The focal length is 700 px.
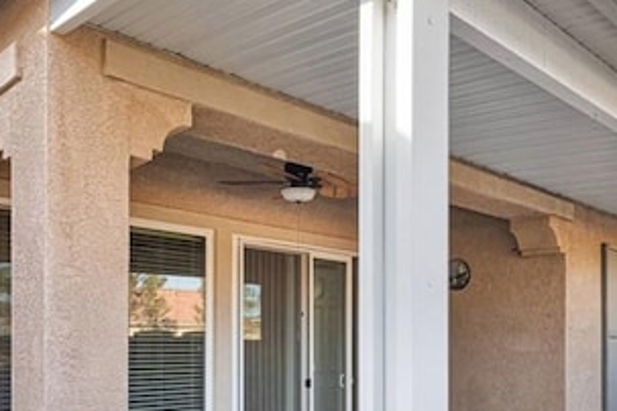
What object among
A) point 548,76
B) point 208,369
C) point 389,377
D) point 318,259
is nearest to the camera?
point 389,377

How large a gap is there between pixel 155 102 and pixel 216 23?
0.51 m

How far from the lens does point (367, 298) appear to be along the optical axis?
218cm

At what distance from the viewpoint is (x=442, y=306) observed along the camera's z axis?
2264 millimetres

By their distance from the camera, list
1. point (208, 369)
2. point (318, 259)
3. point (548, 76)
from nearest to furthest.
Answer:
point (548, 76), point (208, 369), point (318, 259)

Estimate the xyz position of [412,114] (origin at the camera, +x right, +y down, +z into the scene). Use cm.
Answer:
(32, -27, 220)

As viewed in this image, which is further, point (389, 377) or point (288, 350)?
point (288, 350)

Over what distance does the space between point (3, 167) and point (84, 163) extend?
7.14 feet

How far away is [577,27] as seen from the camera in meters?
3.07

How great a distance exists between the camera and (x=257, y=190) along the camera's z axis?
646cm

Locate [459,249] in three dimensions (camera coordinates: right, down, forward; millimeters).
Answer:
(1596, 474, 7372)

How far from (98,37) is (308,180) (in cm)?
265

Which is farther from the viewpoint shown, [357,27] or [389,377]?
[357,27]

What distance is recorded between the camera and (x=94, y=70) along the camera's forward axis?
321 centimetres

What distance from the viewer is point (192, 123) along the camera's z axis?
3.66 meters

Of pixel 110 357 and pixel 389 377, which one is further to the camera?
pixel 110 357

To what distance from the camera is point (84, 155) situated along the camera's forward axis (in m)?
3.08

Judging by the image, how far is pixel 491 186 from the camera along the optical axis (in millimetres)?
5609

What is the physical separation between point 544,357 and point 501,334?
0.51 metres

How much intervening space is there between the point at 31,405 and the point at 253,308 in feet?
12.0

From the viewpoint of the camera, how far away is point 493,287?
7.01m

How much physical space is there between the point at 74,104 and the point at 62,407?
1.29 m

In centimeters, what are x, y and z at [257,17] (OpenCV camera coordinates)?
(-21, -77, 305)
